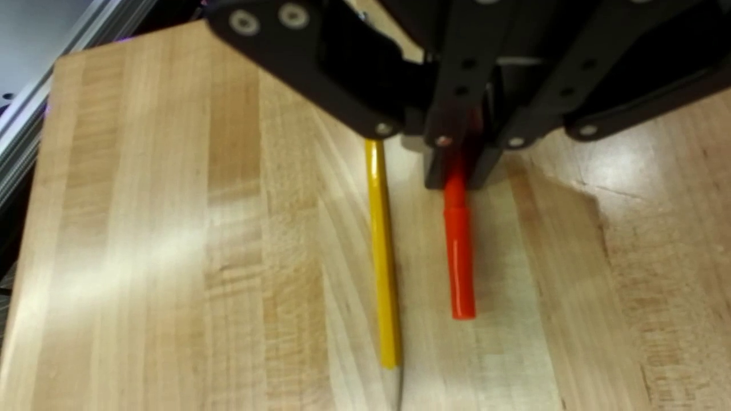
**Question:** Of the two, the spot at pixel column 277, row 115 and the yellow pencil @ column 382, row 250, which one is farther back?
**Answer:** the spot at pixel column 277, row 115

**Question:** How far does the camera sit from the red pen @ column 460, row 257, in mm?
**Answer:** 135 millimetres

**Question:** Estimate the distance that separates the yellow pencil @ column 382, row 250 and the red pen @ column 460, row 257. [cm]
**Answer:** 2.9 centimetres

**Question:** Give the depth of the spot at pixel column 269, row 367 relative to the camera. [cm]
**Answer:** 15.1 centimetres

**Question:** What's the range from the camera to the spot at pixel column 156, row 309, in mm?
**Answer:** 168 millimetres

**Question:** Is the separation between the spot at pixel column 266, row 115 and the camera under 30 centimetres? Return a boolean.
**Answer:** true

